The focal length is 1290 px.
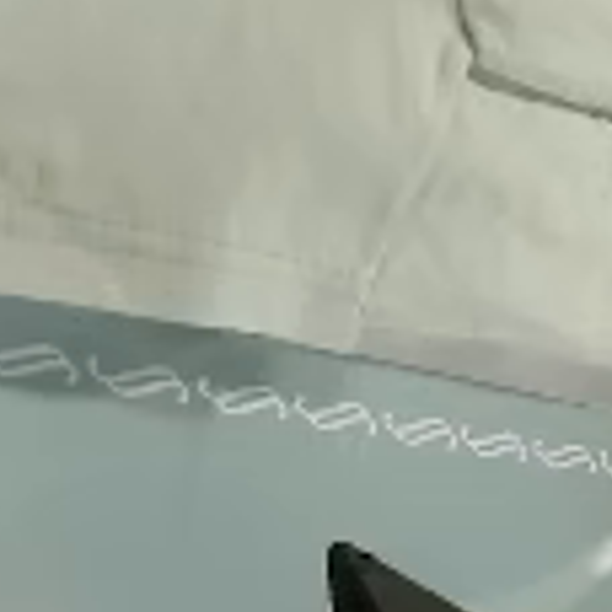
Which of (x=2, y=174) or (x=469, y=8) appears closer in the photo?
(x=2, y=174)

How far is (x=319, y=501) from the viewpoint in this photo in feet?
1.22

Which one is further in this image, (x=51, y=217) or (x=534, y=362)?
(x=534, y=362)

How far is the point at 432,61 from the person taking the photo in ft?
1.28

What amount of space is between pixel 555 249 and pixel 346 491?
0.11 m

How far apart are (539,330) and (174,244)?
148 millimetres

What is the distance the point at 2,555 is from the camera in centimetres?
30.5

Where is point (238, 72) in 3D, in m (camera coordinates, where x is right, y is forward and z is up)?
(-0.018, 0.345, 0.061)

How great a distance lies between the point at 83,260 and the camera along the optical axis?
12.47 inches

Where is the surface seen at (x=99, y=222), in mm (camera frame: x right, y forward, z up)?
(-51, 319, 21)

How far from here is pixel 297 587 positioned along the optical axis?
1.208 feet

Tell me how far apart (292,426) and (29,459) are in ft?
0.28

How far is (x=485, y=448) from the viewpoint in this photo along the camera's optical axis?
16.42 inches

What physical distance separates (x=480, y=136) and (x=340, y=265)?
0.07 metres

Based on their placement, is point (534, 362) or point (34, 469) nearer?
point (34, 469)

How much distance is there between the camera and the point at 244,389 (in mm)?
352

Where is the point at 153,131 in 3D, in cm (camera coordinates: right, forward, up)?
(-3.9, 32.8, 4.4)

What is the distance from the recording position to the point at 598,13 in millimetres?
437

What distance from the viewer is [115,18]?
1.047ft

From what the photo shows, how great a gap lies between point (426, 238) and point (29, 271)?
0.13 m

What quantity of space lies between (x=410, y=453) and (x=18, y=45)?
0.565 ft
